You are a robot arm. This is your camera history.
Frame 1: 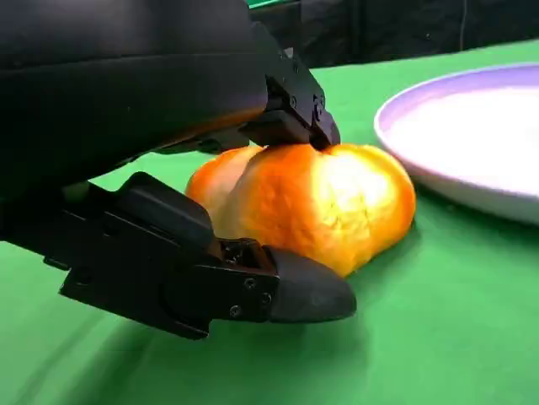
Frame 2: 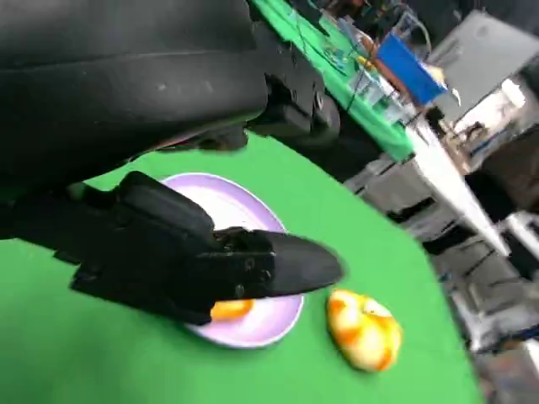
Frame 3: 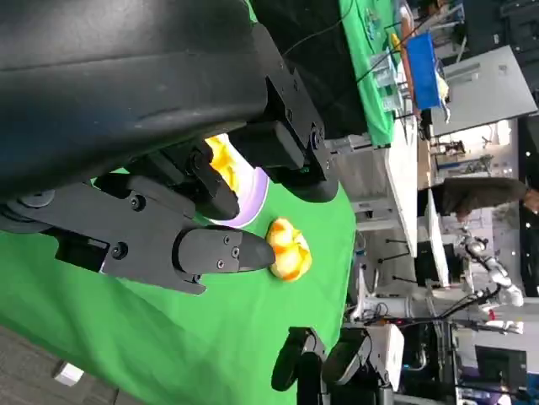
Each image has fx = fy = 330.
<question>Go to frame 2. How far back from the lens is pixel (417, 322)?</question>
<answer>545 millimetres</answer>
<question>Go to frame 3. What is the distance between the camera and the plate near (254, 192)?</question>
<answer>502 millimetres</answer>
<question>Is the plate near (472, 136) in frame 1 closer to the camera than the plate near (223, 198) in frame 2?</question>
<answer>Yes</answer>
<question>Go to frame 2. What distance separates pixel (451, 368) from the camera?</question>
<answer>523 millimetres</answer>
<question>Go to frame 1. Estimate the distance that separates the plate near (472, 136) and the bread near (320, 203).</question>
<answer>164 millimetres</answer>
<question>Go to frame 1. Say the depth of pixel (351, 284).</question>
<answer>131 millimetres</answer>
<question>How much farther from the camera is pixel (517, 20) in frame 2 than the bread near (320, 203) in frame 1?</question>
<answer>1962 millimetres</answer>
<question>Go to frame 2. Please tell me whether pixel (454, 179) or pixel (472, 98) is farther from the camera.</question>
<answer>Pixel (454, 179)</answer>
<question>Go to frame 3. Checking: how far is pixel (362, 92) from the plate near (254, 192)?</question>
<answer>733 millimetres</answer>
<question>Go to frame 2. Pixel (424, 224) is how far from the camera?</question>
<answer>1265 millimetres</answer>
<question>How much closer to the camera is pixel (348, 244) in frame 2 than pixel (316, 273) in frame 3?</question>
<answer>117 millimetres</answer>
